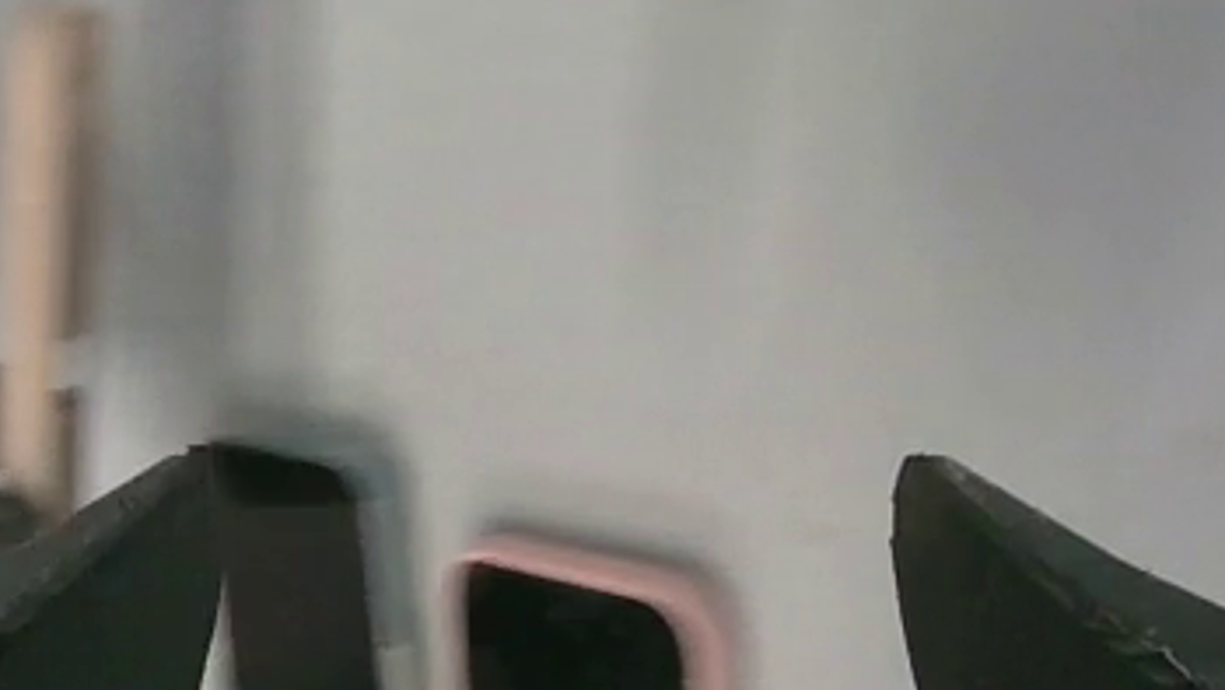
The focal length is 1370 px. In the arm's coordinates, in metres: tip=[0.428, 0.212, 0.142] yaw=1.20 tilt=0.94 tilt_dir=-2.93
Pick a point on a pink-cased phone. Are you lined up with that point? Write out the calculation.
Pink-cased phone: pixel (680, 593)
Going straight down, the gripper lands at: (978, 335)
Error right in the picture ≈ -0.062 m
Error up in the picture ≈ -0.059 m
Picture right, in the arm's axes = (cos(yaw), sin(yaw)) = (cos(1.20), sin(1.20)) = (0.362, 0.932)
Picture up, in the arm's axes = (-sin(yaw), cos(yaw)) = (-0.932, 0.362)
Move = error right · picture right + error up · picture up = -0.062 · (0.362, 0.932) + (-0.059) · (-0.932, 0.362) = (0.033, -0.079) m
Goal = tip + move = (0.428, 0.212) + (0.033, -0.079) = (0.461, 0.133) m
Distance to move = √(0.033² + (-0.079)²) = 0.086 m
Lined up (within 0.02 m)? 0.086 ≥ 0.02, so no
